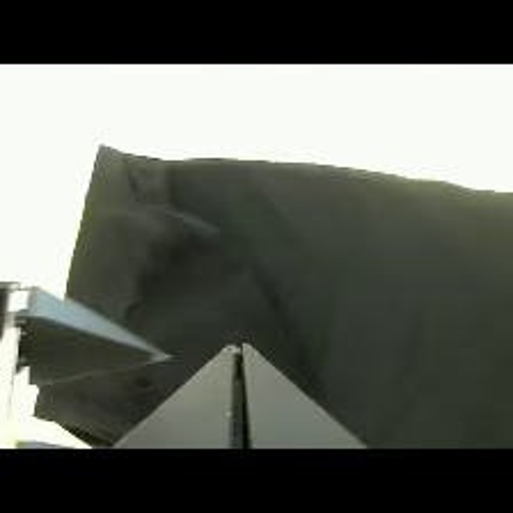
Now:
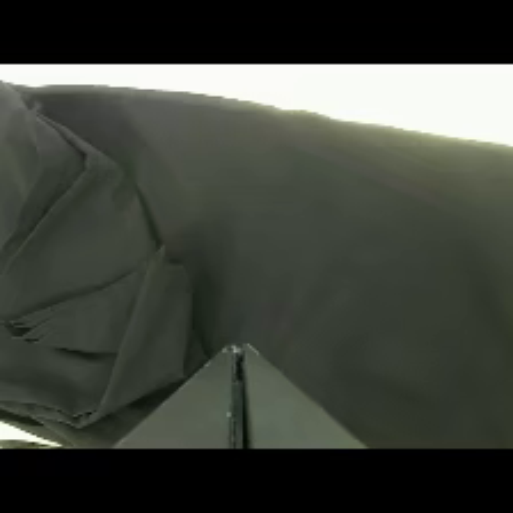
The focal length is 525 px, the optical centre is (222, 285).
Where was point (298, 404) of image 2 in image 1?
on the gripper
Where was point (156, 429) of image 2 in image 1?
on the gripper
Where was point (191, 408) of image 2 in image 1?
on the gripper
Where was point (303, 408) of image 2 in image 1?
on the gripper
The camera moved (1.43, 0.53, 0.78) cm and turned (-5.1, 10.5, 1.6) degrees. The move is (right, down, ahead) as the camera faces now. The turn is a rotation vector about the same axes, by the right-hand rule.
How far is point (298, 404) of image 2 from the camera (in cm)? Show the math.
Match in image 1: it moves with the camera, so can't triangulate
Depth by eye ~ 12.1 cm
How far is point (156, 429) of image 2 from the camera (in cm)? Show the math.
Match in image 1: it moves with the camera, so can't triangulate
Depth by eye ~ 10.9 cm
